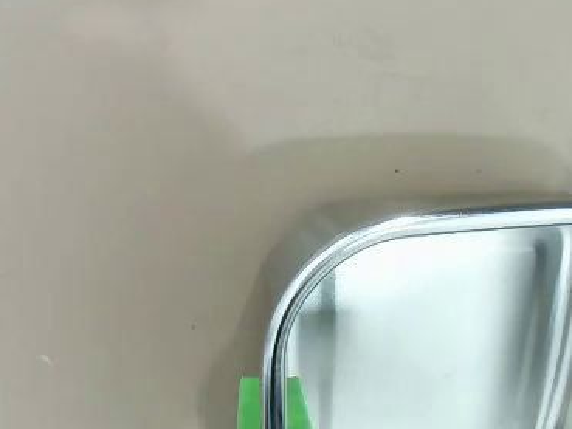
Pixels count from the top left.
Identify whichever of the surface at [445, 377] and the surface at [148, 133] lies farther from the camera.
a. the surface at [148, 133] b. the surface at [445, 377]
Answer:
b. the surface at [445, 377]
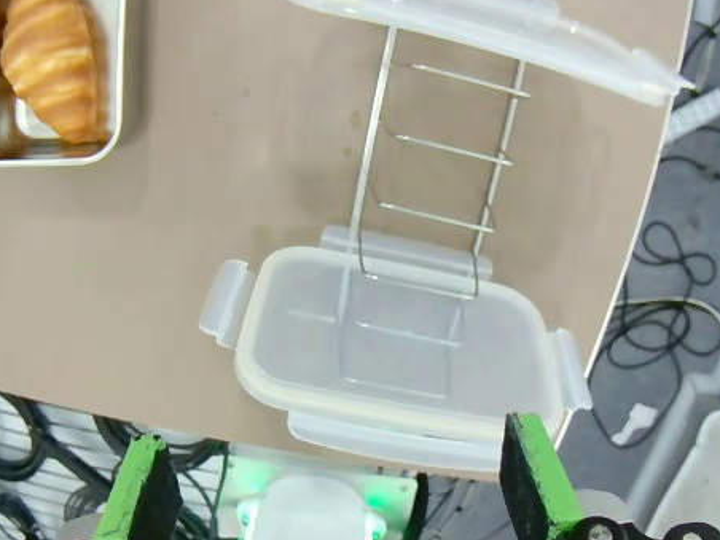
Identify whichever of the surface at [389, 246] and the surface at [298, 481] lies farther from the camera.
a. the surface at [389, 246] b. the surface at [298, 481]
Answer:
b. the surface at [298, 481]
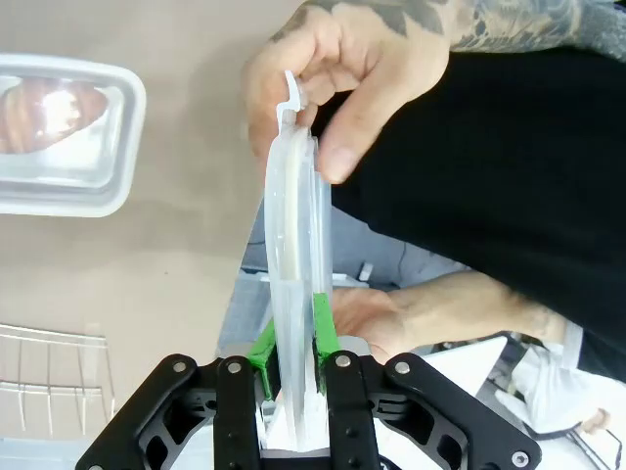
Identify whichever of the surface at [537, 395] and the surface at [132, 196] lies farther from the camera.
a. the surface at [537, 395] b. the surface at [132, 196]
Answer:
a. the surface at [537, 395]
